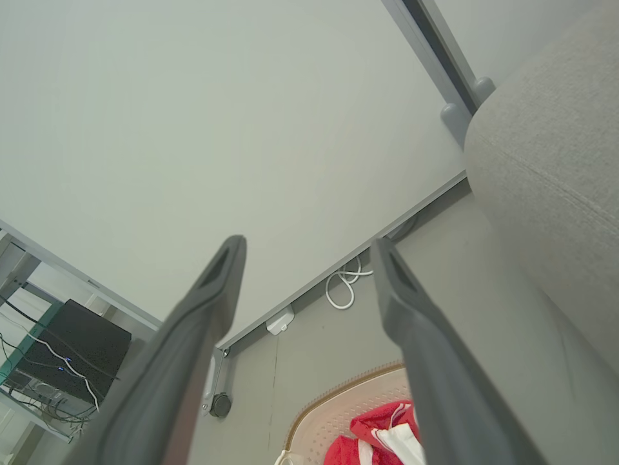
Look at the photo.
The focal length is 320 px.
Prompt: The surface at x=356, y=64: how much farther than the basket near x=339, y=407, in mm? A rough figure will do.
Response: The surface at x=356, y=64 is farther by 102 mm.

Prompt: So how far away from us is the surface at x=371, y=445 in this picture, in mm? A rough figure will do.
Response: Roughly 478 mm from the viewpoint.

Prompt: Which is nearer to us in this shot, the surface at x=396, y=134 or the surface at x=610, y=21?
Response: The surface at x=610, y=21 is the nearer one.

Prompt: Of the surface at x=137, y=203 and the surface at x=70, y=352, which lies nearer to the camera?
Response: The surface at x=137, y=203 is nearer.

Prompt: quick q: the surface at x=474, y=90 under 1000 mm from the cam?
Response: Yes

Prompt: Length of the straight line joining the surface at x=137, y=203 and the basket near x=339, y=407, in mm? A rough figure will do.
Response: Straight line: 625 mm.

